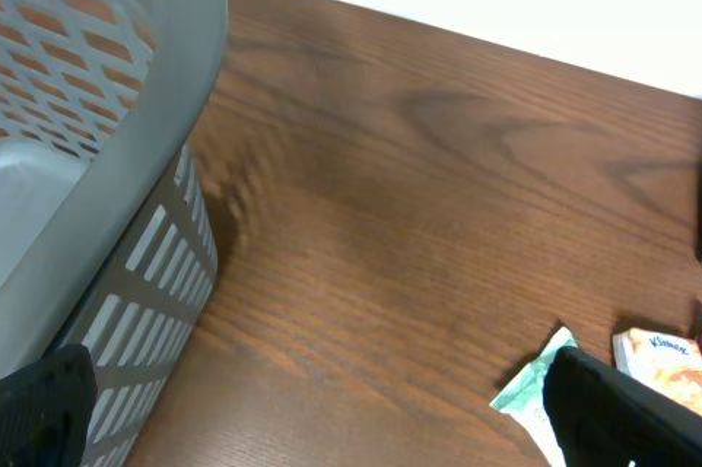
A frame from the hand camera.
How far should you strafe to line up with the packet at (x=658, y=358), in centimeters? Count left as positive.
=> -24.0
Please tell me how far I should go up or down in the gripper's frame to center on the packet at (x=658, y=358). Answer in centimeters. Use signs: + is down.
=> 16.9
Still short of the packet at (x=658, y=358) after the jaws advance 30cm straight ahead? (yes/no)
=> no
